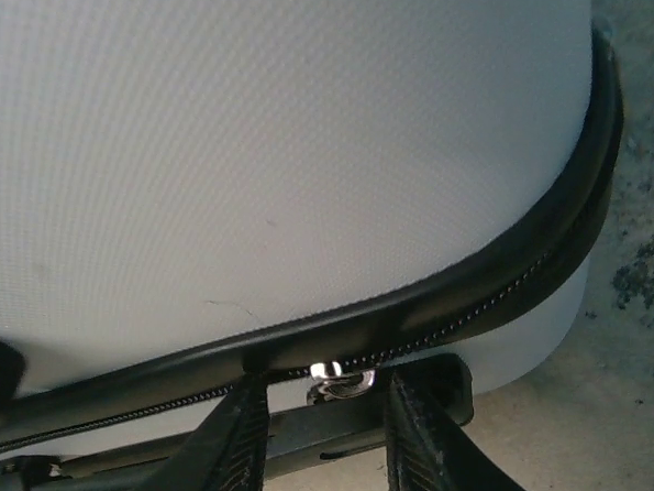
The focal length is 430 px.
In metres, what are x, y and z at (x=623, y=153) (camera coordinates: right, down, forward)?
(0.136, -0.042, 0.198)

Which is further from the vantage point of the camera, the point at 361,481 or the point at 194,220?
the point at 361,481

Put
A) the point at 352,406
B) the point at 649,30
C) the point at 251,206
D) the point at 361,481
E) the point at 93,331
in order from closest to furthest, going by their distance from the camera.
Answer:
the point at 251,206, the point at 93,331, the point at 352,406, the point at 361,481, the point at 649,30

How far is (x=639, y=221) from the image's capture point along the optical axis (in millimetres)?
180

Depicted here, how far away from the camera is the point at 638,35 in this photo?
0.742 feet

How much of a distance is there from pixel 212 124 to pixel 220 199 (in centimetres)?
1.2

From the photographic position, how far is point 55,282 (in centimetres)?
7.1

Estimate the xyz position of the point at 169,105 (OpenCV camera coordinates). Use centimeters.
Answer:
(-1.9, -1.7, 5.1)

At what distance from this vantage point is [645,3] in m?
0.23

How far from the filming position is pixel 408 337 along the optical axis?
86mm

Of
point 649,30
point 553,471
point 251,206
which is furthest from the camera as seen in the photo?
point 649,30

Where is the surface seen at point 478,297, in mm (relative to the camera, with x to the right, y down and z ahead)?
(28, 10, 80)

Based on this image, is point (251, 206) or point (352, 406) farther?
point (352, 406)

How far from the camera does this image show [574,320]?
0.568ft

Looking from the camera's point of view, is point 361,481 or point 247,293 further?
point 361,481

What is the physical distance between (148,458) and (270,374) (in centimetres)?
8.6

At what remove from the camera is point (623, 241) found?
0.588 feet

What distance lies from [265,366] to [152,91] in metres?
0.06

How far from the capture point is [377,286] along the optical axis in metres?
0.08

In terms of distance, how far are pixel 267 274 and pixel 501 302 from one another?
0.146 feet

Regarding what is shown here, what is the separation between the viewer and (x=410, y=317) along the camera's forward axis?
3.23 inches

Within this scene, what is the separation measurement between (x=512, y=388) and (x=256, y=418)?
0.414 feet

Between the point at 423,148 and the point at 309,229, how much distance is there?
21 millimetres
